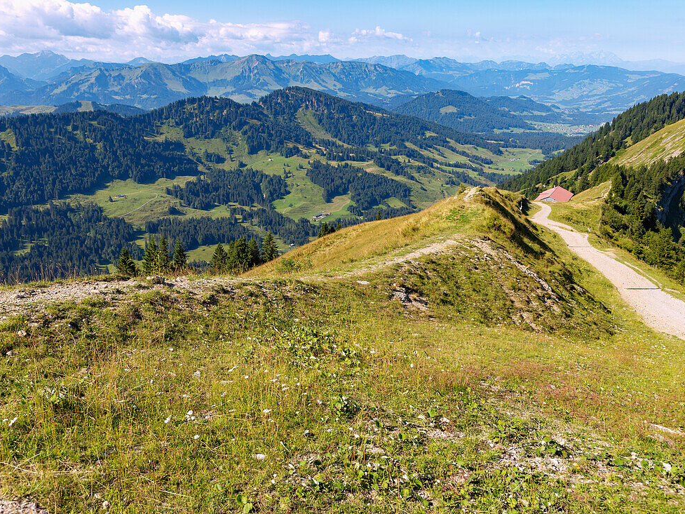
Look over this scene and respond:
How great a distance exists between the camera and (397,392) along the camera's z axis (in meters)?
9.52

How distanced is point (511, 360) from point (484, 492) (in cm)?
866

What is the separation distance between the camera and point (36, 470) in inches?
218

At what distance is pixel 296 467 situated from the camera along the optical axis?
21.0 ft

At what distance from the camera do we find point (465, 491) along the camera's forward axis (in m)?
6.19

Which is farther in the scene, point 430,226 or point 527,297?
point 430,226

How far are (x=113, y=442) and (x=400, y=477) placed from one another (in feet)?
18.1

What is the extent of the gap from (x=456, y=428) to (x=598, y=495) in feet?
9.41

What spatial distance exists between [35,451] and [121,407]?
1543 mm

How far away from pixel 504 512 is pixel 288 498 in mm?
3779

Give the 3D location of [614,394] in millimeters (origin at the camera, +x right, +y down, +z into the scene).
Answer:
(9441, 4772, 11230)

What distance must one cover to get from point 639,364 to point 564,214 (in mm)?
62253

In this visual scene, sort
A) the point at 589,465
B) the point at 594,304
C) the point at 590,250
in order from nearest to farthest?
the point at 589,465, the point at 594,304, the point at 590,250

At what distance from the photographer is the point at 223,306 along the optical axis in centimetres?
1435

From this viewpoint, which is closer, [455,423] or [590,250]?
[455,423]

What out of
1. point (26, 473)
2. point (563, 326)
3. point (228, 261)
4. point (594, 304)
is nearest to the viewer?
point (26, 473)

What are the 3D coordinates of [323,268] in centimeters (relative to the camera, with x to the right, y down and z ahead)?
(-132, 89, 2434)

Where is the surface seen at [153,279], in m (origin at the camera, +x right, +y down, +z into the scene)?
(-8.30, 1.01, 15.16)

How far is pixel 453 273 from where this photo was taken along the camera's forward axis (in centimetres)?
2379

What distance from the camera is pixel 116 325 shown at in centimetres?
1149

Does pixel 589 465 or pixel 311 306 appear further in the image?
pixel 311 306

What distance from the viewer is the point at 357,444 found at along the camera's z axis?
721 centimetres

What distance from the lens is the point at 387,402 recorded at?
29.2 feet
